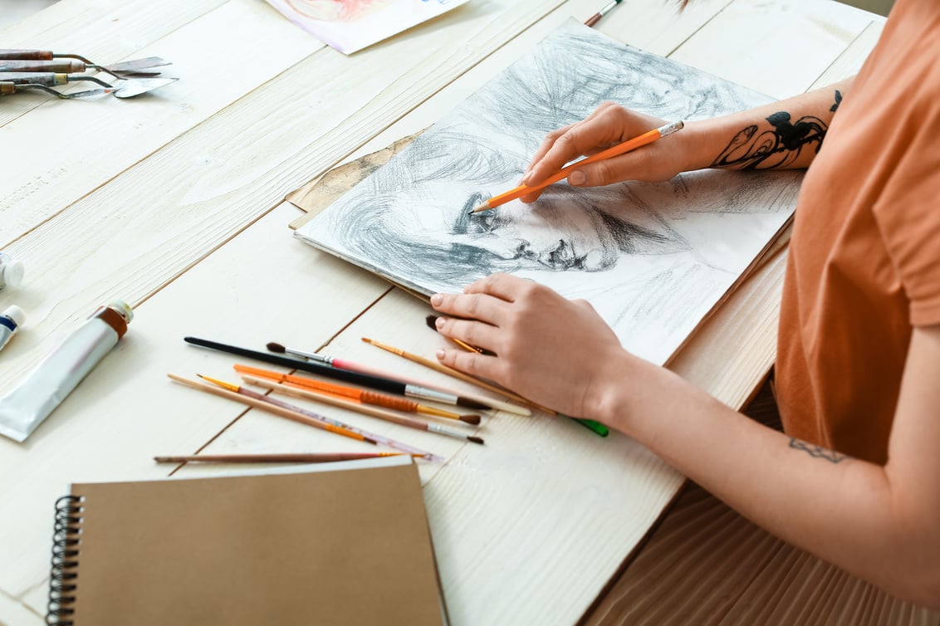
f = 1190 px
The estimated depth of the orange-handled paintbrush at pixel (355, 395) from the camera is 76.7 cm.
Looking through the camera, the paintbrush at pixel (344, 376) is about 77.5 cm away.
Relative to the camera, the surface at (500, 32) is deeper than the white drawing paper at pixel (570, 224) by 19.5 cm.
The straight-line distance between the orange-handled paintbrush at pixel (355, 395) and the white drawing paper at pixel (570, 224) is 22.0 cm.
